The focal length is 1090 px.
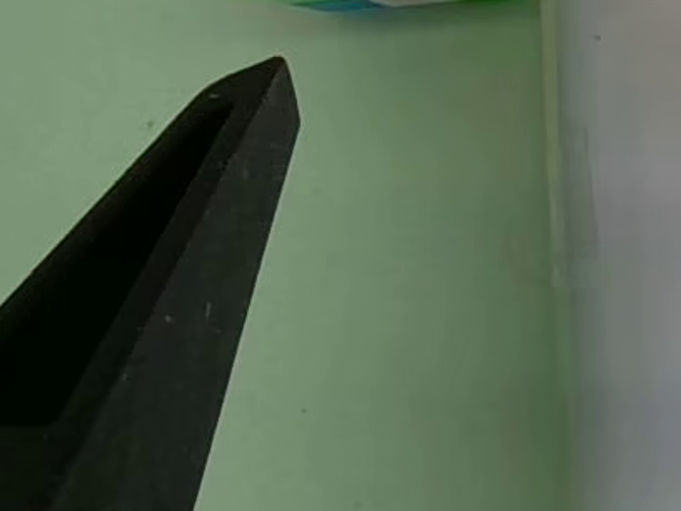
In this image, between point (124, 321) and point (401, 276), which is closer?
point (124, 321)

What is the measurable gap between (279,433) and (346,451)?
0.019m

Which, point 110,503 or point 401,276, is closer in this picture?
point 110,503

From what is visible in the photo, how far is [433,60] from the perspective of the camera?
0.269 metres

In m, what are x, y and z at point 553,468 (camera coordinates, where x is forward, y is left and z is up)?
(0.260, -0.051, -0.051)

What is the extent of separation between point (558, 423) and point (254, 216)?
15.8cm

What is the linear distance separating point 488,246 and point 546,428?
0.046 meters

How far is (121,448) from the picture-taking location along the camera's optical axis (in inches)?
3.54

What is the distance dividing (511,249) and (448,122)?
0.115ft

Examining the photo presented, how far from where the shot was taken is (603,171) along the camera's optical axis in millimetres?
251

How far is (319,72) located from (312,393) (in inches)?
3.19

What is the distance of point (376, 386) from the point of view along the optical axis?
0.280 metres

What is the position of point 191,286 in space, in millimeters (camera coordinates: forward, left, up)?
(102, 12, -2)

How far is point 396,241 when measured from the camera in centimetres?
27.6

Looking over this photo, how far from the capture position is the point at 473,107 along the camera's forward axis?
0.870ft

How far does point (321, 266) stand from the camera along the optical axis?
0.936ft

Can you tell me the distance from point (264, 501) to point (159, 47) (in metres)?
0.121

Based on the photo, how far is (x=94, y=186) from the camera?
31.5cm

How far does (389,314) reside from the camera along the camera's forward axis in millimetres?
277

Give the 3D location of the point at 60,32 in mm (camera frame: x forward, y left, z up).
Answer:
(318, 74, 61)
